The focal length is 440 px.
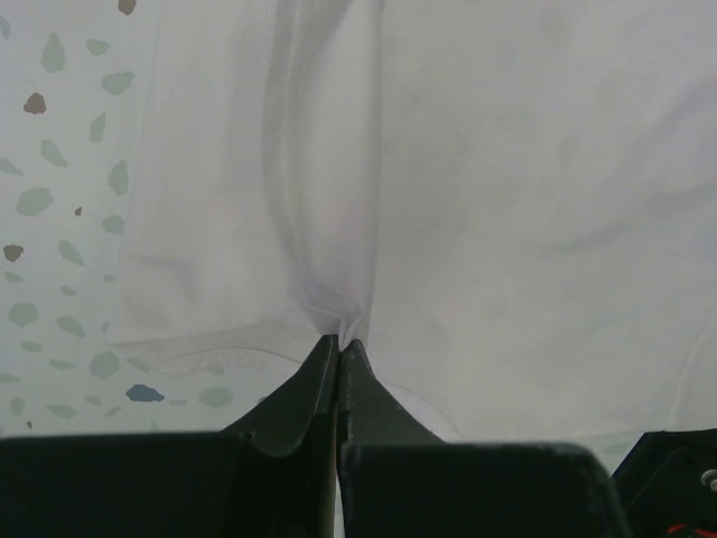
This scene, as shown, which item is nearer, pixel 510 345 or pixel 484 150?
pixel 484 150

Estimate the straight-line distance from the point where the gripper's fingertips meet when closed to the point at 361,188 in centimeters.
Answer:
10.0

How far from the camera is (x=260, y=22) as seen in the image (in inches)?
7.71

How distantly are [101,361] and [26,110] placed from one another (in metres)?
0.136

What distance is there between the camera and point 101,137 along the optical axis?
8.27 inches

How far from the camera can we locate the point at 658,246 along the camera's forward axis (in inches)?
9.36

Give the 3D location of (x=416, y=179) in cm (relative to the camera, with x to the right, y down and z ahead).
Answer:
(2.6, -4.7, 22.2)

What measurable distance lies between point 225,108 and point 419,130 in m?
0.094

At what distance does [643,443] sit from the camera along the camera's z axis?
11.18 inches

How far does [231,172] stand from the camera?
0.712ft

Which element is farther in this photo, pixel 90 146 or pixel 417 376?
pixel 417 376

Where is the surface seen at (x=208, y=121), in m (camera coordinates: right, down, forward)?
(-0.076, -0.073, 0.209)

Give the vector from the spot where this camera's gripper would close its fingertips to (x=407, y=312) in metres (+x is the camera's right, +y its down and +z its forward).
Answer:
(0.031, -0.002, 0.098)

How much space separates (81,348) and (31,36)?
0.159 meters

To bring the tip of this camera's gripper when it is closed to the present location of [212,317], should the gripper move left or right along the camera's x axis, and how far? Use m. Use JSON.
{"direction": "left", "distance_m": 0.078}

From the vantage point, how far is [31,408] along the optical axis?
10.23 inches

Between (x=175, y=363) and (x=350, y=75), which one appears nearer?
(x=350, y=75)

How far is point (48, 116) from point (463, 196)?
0.206m

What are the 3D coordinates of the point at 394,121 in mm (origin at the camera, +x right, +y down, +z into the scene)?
(14, -73, 212)

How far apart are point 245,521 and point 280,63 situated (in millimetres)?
204

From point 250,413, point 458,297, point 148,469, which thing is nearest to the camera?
point 148,469

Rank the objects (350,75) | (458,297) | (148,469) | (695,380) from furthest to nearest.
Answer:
(695,380)
(458,297)
(350,75)
(148,469)

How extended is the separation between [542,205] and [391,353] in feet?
0.382

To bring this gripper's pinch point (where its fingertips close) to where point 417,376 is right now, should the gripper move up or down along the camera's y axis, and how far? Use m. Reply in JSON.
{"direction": "down", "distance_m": 0.037}

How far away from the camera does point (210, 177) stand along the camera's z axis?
21.8 centimetres

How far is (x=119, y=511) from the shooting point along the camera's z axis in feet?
0.099

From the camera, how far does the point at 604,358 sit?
0.261 meters
